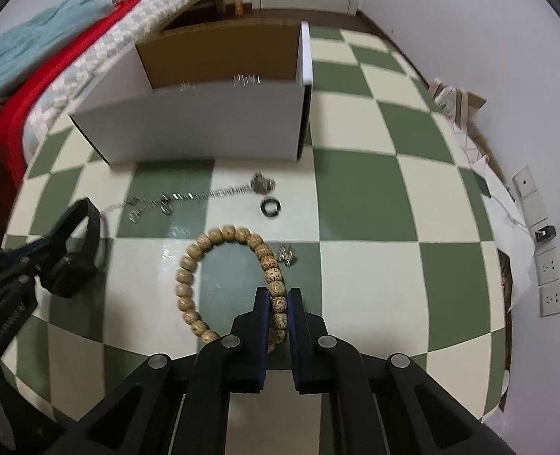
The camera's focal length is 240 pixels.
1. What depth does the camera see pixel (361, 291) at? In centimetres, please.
14.2
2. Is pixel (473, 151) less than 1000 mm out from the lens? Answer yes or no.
yes
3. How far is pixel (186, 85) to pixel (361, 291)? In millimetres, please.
269
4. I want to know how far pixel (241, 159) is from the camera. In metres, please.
0.178
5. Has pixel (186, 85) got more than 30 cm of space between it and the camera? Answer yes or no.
no
